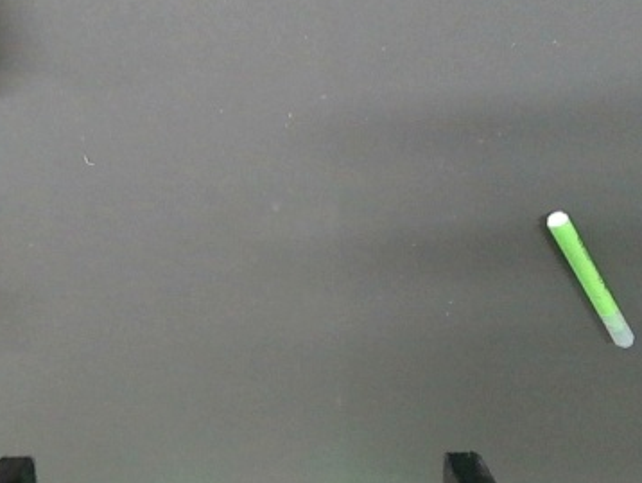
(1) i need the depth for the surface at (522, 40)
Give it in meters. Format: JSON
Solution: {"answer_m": 0.484}
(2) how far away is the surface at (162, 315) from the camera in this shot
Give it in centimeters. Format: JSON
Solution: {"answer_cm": 57.1}
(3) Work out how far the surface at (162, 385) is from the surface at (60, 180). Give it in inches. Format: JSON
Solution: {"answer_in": 7.8}
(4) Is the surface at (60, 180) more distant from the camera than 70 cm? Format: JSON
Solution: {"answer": false}
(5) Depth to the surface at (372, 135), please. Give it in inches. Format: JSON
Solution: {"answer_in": 20.1}
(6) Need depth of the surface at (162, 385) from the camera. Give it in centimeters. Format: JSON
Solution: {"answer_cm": 59.9}
